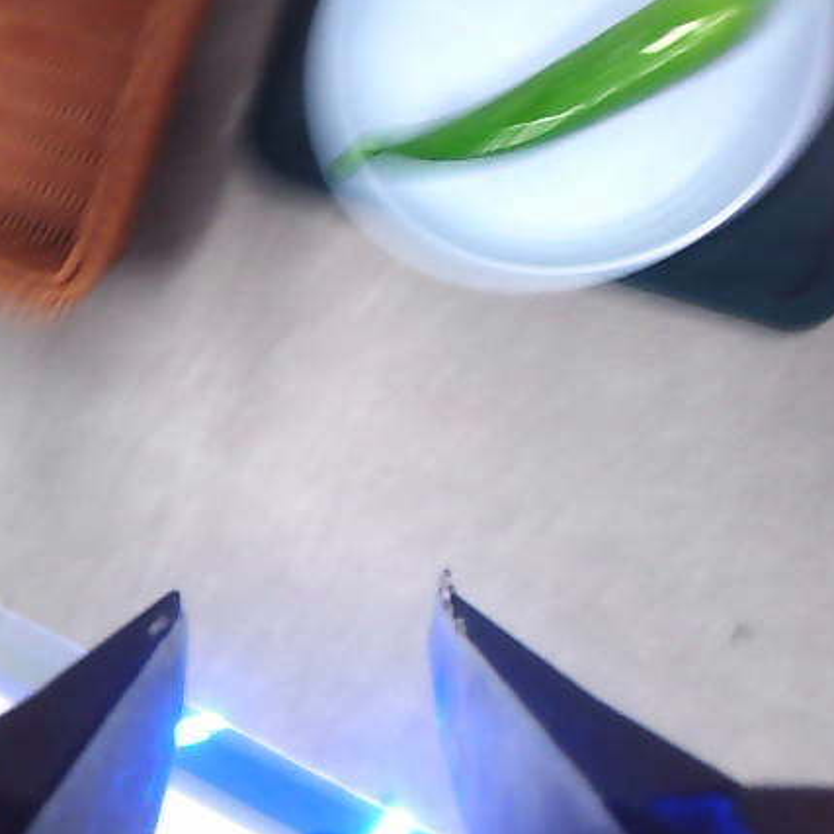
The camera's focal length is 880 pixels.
Q: If every pixel's x were replaced by width minus x, which side would the plate at pixel (579, 211) land on, left or right?
A: left
Q: If the camera pans steadily, which direction, right or left, makes the plate at pixel (579, 211) drop out of view soonest?
A: left
